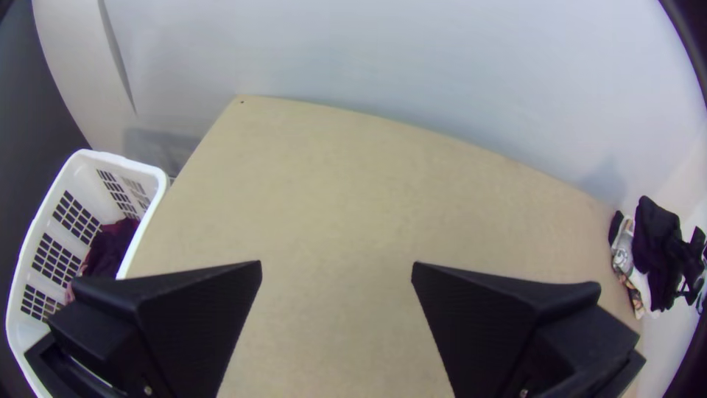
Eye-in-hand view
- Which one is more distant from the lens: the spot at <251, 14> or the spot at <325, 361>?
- The spot at <251, 14>
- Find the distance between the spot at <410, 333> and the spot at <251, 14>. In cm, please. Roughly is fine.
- Roughly 53 cm
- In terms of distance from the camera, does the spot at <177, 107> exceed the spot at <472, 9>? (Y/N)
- Y
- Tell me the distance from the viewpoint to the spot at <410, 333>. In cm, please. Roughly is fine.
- Roughly 26 cm
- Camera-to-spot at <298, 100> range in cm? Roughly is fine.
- Roughly 48 cm
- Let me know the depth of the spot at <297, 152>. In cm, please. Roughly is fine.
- Roughly 39 cm
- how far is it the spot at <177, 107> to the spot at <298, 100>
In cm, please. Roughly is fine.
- Roughly 33 cm
